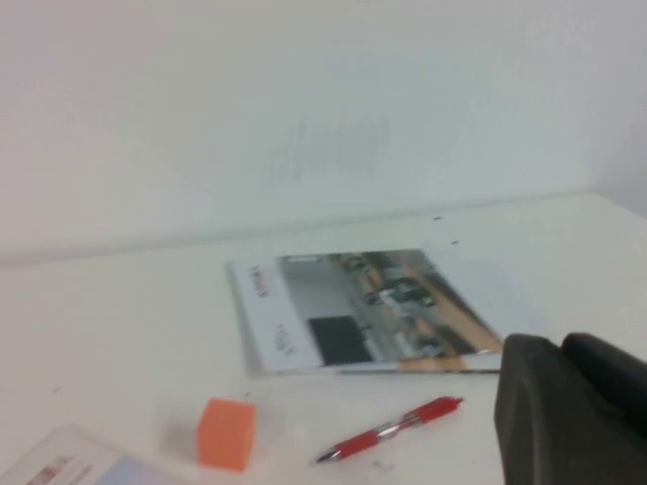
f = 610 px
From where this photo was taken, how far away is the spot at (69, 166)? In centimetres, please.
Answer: Its depth is about 63.5 centimetres.
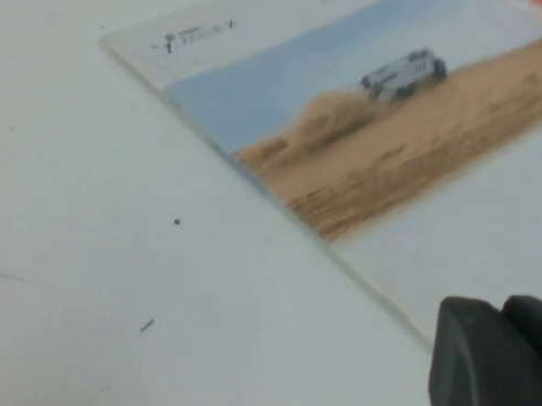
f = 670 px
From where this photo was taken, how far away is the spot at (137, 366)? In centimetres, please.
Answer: Its depth is about 22.6 centimetres.
